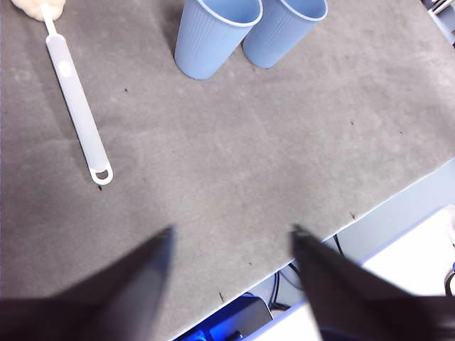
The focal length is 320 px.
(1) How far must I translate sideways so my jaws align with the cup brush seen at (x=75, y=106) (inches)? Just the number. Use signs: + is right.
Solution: -6.1
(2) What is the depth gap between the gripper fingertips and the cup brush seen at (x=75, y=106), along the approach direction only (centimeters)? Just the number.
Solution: 20.5
